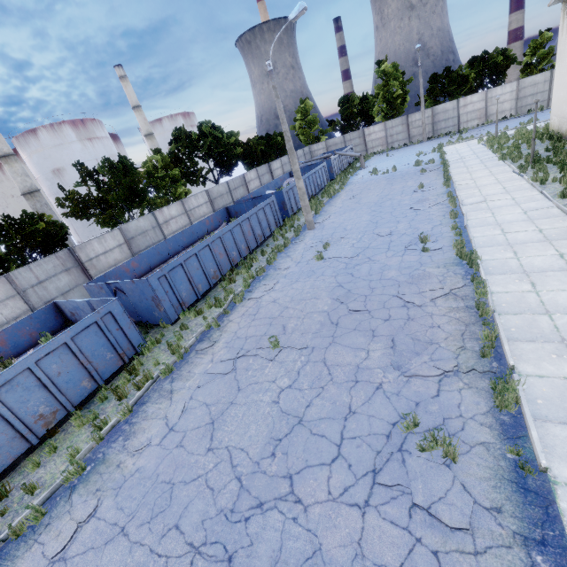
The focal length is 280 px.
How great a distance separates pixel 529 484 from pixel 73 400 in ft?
34.9

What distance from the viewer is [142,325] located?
1234cm

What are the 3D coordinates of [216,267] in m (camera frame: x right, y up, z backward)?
(-3.33, 0.82, -14.12)

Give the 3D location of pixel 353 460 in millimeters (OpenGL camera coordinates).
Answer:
(1253, -3144, -5043)

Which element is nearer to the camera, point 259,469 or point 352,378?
point 259,469

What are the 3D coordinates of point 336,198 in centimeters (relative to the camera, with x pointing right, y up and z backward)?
(437, 701, -2350)

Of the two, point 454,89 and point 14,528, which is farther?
point 454,89

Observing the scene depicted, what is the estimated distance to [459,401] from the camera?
541cm

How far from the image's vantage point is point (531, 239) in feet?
31.5

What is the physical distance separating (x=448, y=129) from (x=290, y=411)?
43862mm

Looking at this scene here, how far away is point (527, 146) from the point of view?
19844mm

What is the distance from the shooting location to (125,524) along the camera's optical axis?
522cm

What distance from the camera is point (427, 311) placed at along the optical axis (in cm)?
795

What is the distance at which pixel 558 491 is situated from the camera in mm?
3904

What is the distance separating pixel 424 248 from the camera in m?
10.9

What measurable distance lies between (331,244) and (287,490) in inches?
449

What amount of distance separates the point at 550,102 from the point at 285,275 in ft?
135

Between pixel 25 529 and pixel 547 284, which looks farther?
pixel 547 284

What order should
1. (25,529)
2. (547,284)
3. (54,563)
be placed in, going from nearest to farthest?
(54,563) → (25,529) → (547,284)

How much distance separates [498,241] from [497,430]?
7.78 metres

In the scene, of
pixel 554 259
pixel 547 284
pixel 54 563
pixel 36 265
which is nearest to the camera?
pixel 54 563

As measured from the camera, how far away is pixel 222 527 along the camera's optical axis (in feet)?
15.5

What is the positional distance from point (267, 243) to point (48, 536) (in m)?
15.2
